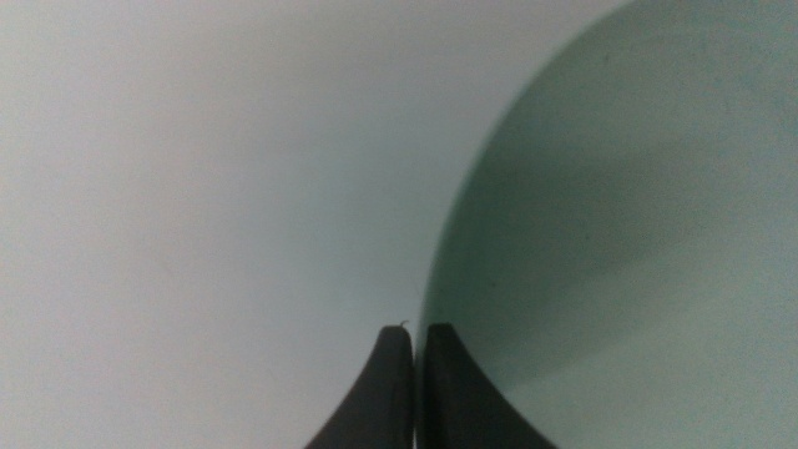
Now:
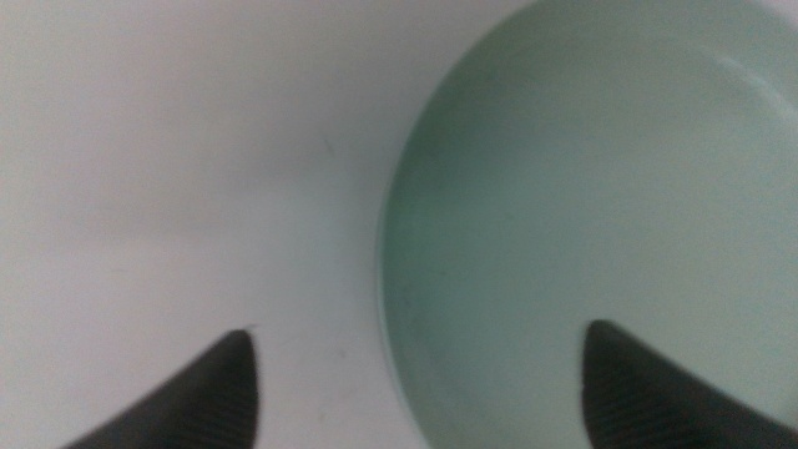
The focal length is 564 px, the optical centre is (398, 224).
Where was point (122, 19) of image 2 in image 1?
[288, 216]
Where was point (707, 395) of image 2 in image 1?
on the gripper
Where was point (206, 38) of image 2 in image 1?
[340, 227]
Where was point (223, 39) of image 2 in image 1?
[351, 227]
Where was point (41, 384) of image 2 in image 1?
out of view
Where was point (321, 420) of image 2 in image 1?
out of view
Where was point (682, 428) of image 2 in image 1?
on the gripper
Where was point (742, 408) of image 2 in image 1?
on the gripper
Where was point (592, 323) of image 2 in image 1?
on the gripper
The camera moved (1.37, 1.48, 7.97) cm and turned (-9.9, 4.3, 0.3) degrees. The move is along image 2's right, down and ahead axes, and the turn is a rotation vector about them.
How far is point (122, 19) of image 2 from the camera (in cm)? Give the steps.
Match in image 1: (288, 216)
Lens distortion: small
Without the rotation = (288, 216) rotated by (9.9, -4.3, -0.3) degrees = (241, 117)
Disparity in x = 241 - 122 = 119 px
Pixels from centre = 241 - 398 = -157 px
Depth = (focal length × move right - pixels from centre × move ahead) / disparity = (564 × 1.37 - (-157) × 7.97) / 119 = (772.68 - (-1251.29)) / 119 = 2023.97 / 119 = 17.0 cm
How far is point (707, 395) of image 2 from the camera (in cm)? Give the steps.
Match in image 1: it moves with the camera, so can't triangulate
Estimated depth ≈ 8.6 cm
